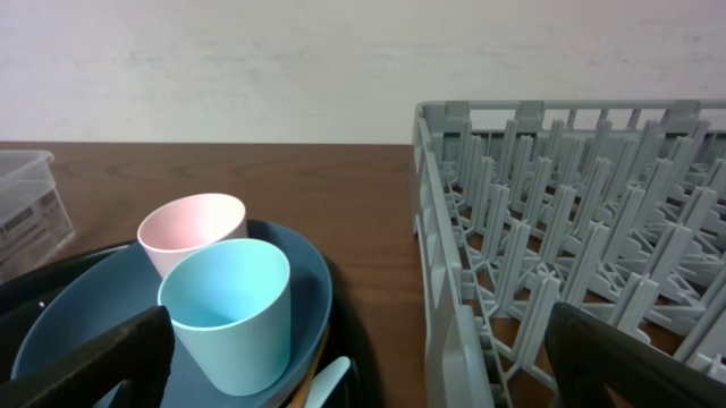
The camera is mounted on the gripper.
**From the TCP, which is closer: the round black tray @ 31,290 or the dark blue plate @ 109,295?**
The dark blue plate — that one's closer.

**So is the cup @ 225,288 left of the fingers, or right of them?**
Going by the photo, left.

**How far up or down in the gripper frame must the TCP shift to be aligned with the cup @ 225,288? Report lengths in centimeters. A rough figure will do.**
Move the gripper 9 cm down.

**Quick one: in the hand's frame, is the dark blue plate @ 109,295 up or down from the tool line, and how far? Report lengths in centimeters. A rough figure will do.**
Move the gripper 12 cm down.

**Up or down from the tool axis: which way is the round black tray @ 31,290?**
It's down in the gripper's frame.

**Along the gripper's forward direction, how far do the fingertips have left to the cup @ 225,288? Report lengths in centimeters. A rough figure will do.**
13 cm forward.

